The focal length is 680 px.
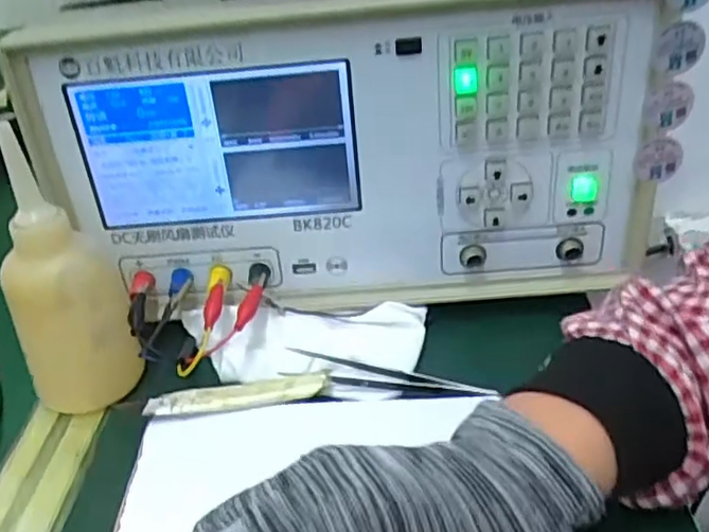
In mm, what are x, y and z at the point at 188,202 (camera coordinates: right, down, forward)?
(-100, -38, 409)

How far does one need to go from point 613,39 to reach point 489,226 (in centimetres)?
12.1

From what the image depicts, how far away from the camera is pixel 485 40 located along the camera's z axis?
1.163 feet

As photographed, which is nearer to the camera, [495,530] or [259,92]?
[495,530]

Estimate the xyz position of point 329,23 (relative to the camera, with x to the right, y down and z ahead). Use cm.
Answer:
(-1.3, -12.3, 34.8)

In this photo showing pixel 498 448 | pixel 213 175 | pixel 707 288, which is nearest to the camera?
pixel 498 448

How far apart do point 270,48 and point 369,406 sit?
0.652 ft

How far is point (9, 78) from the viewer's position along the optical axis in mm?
356

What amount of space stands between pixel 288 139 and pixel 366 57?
6.2cm

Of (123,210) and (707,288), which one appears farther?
(123,210)

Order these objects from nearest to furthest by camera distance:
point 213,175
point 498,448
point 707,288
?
1. point 498,448
2. point 707,288
3. point 213,175

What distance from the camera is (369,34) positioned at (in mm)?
350

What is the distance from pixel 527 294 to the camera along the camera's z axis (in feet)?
1.42

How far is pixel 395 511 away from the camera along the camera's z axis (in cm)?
20.2

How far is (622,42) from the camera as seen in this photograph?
36.1 centimetres

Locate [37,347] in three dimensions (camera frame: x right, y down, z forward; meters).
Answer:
(-0.175, 0.045, 0.373)

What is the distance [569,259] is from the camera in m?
0.42

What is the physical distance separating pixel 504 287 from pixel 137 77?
0.25 m

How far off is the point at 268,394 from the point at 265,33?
0.19 m

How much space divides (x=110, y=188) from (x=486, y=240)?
0.23 metres

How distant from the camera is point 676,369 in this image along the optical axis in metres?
0.29

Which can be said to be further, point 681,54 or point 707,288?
point 681,54

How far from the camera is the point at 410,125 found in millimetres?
396
